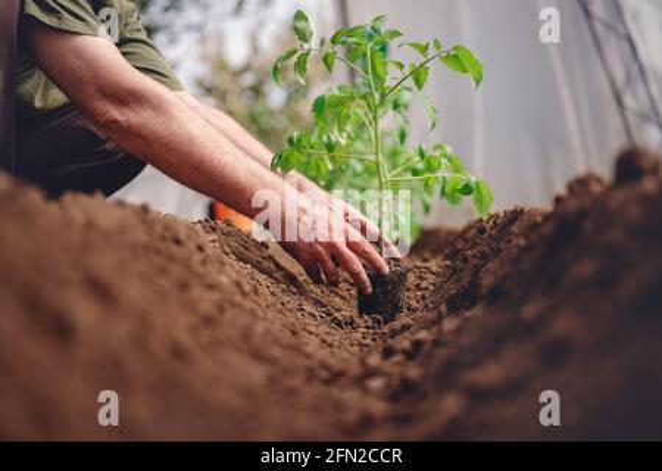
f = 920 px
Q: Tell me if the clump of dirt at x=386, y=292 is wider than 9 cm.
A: no
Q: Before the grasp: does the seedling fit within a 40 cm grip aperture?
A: yes
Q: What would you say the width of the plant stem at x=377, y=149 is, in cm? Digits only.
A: 0.5
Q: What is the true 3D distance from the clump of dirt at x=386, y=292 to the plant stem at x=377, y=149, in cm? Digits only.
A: 16.3
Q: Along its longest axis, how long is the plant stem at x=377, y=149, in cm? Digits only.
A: 25.5
